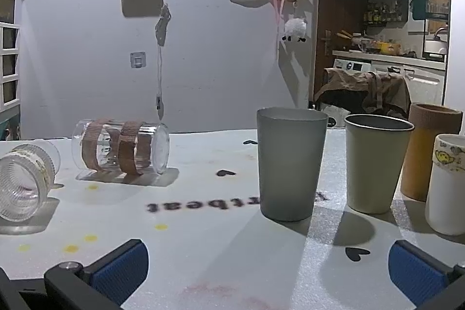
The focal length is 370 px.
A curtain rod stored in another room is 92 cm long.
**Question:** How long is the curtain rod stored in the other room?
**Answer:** 92 cm

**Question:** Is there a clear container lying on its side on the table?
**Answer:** Yes, there is.

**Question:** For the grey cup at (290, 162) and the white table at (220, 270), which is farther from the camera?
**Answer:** grey cup

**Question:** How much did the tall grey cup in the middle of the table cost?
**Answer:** I can't tell its price from the photo.

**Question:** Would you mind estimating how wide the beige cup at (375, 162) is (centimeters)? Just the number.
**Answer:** 6.4

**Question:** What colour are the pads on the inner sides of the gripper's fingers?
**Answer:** Dark blue

